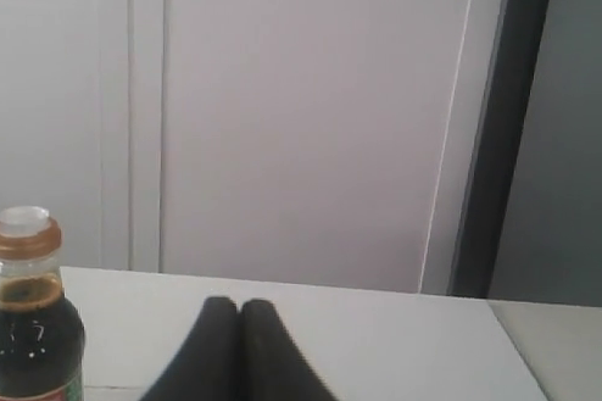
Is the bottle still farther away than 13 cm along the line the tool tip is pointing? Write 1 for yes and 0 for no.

1

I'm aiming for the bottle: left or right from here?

left

